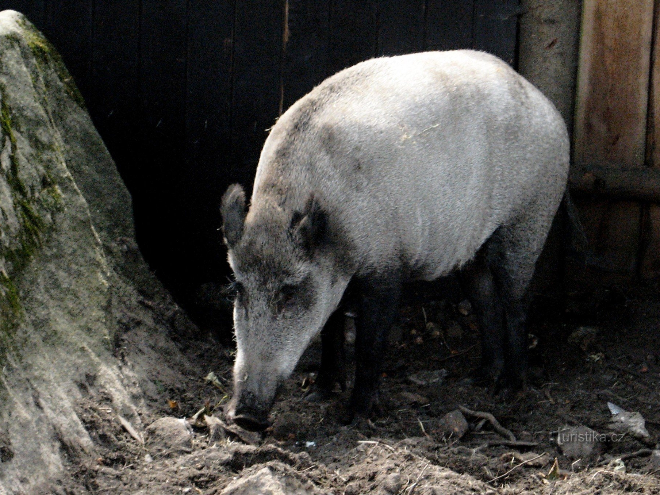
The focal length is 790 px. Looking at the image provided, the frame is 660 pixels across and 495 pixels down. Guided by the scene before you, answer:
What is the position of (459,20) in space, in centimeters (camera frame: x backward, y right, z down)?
(-571, 94, -164)

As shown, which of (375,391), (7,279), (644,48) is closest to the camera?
(7,279)

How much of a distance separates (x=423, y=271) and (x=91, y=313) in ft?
6.42

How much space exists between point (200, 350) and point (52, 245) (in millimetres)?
1460

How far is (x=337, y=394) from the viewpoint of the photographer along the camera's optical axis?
4871 millimetres

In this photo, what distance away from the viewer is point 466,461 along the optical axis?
152 inches

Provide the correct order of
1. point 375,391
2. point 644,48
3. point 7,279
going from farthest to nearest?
point 644,48
point 375,391
point 7,279

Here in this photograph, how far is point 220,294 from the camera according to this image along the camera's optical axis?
5744 mm

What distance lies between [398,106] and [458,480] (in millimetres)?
2095

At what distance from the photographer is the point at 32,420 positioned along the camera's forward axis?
126 inches

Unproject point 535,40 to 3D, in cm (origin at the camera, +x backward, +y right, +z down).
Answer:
(-591, 154, -155)

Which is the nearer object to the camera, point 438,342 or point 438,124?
point 438,124

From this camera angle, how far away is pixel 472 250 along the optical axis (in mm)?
5041

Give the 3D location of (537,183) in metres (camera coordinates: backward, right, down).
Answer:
(-5.03, 1.33, -0.41)

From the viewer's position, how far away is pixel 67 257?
160 inches

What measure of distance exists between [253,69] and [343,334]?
206 centimetres

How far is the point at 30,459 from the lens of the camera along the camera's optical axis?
3.09 meters

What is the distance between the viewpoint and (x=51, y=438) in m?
3.28

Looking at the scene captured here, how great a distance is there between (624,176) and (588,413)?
194 centimetres

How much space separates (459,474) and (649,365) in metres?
2.02

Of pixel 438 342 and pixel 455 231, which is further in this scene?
pixel 438 342

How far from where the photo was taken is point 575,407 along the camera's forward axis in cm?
466

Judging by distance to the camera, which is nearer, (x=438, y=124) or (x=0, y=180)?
(x=0, y=180)
